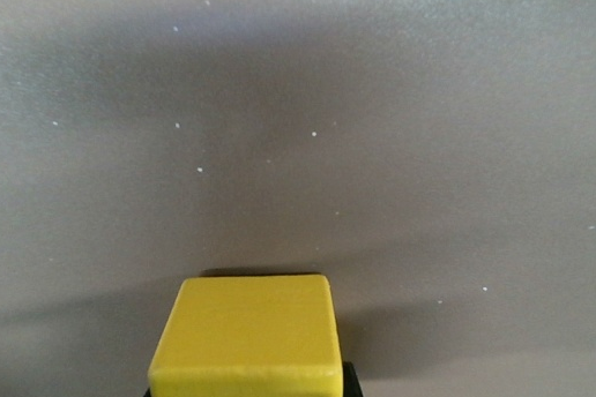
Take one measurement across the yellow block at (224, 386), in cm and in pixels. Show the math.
Real span ≈ 4.9 cm
Edges: (150, 386), (341, 386)
Span in the image = 341 - 150 = 191 px
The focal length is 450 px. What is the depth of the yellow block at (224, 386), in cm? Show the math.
Distance = focal length * real span / span in the image = 450 * 4.9 / 191 = 11.5 cm
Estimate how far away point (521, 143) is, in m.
0.139
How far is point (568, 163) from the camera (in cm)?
14.0
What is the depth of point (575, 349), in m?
0.165
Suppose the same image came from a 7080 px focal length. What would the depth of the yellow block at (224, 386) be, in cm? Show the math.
Distance = focal length * real span / span in the image = 7080 * 4.9 / 191 = 181.6 cm
